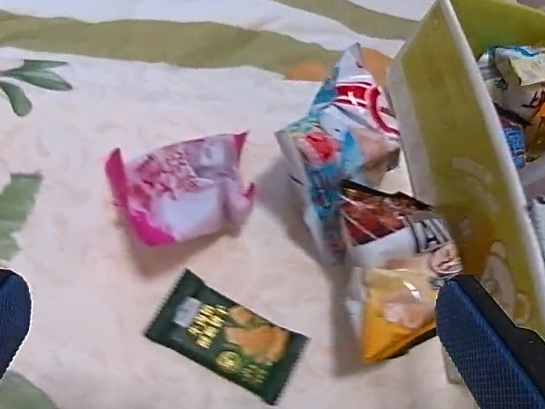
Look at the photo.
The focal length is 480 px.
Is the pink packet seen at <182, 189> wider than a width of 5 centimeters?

Yes.

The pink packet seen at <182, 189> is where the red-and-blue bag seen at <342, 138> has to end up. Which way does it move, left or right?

left

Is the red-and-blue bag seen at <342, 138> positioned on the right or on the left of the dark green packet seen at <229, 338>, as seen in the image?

right

